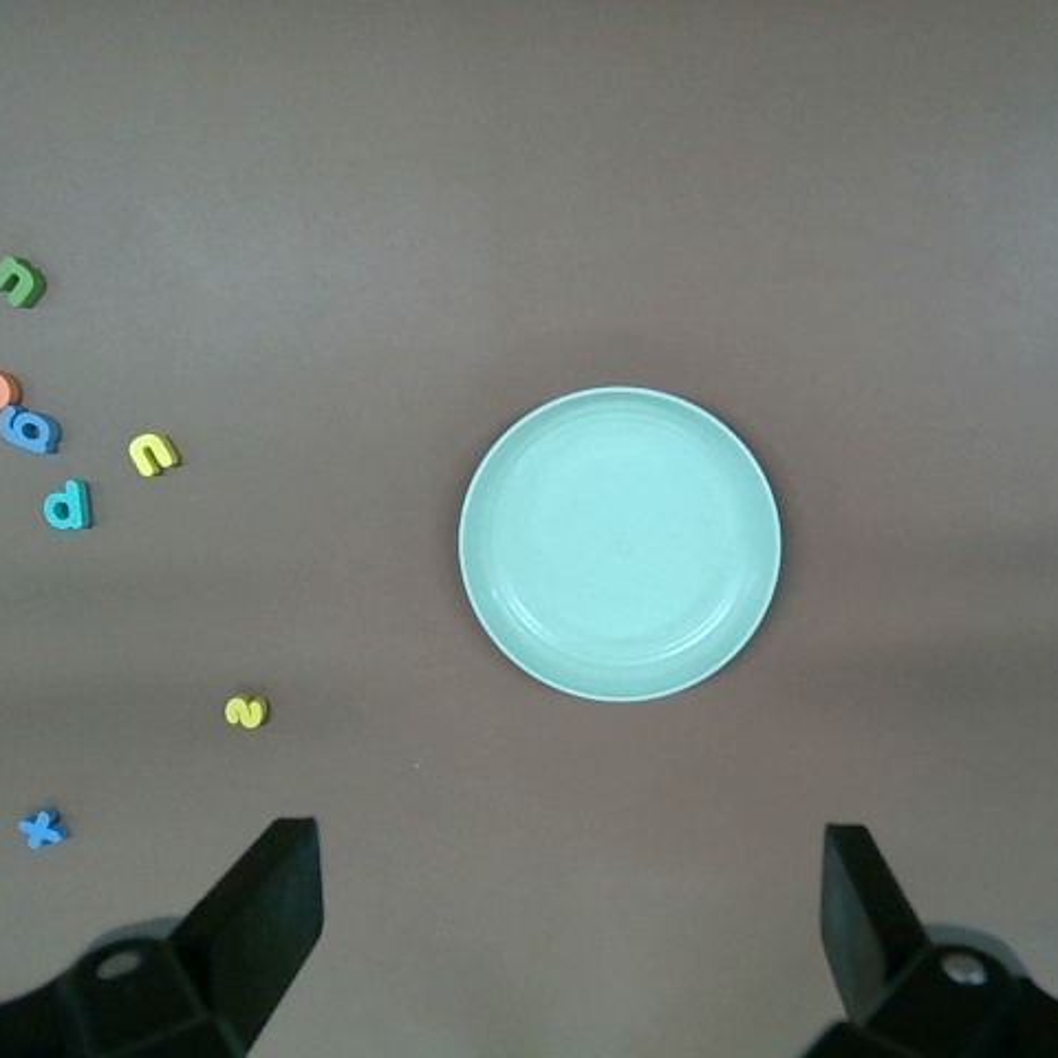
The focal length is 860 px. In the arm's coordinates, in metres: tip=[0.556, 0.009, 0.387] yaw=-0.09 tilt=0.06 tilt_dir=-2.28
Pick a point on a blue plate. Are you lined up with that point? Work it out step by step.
Blue plate: at (618, 527)
Where the gripper would land: (633, 527)
Gap right in the picture ≈ -0.010 m
Gap up in the picture ≈ 0.000 m
Picture right, in the arm's axes = (cos(yaw), sin(yaw)) = (cos(-0.09), sin(-0.09)) = (0.996, -0.090)
Picture up, in the arm's axes = (-sin(yaw), cos(yaw)) = (0.090, 0.996)
Move = gap right * picture right + gap up * picture up = -0.010 * (0.996, -0.090) + 0.000 * (0.090, 0.996) = (-0.010, 0.001) m
Target = tip + move = (0.556, 0.009) + (-0.010, 0.001) = (0.546, 0.010) m
Distance to move = sqrt((-0.010)^2 + 0.001^2) = 0.010 m
Lined up (within 0.02 m)? 0.010 < 0.02, so yes
